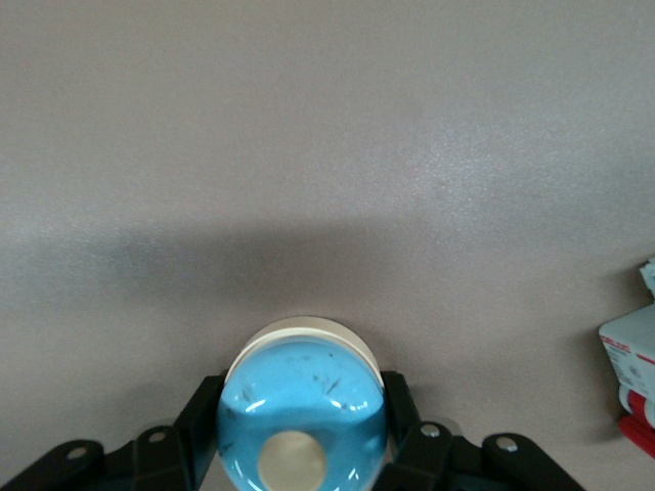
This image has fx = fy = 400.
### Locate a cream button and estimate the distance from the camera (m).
(293, 462), 0.114 m

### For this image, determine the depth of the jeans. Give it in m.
Not visible

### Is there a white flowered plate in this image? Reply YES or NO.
NO

